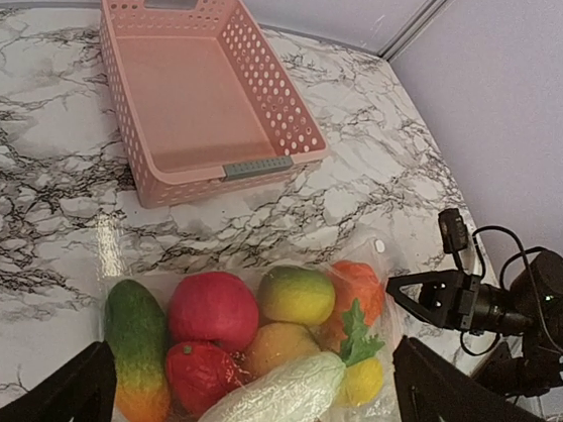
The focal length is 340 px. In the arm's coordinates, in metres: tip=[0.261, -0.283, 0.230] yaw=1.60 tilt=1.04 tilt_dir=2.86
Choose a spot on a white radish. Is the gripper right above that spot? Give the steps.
White radish: pixel (275, 393)
Going straight down, the gripper lands at: (155, 367)
Offset right in the image ≈ 0.074 m
Offset up in the image ≈ -0.017 m
Image right, in the arm's axes = (cos(yaw), sin(yaw)) = (cos(1.60), sin(1.60)) = (-0.029, 1.000)
Image up, in the arm's axes = (-sin(yaw), cos(yaw)) = (-1.000, -0.029)
Move = offset right × image right + offset up × image up = 0.074 × (-0.029, 1.000) + (-0.017) × (-1.000, -0.029) = (0.015, 0.074) m
New position = tip + move = (0.261, -0.283) + (0.015, 0.074) = (0.276, -0.209) m
Distance to move = √(0.015² + 0.074²) = 0.076 m
Lined up (within 0.02 m)? 0.076 ≥ 0.02, so no
